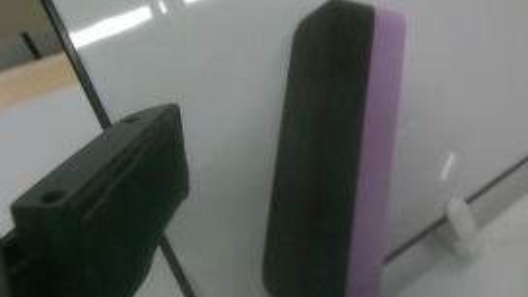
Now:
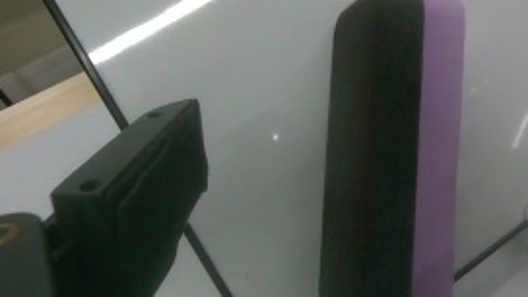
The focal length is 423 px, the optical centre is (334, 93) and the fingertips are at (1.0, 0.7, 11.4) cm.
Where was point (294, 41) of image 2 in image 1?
[254, 47]
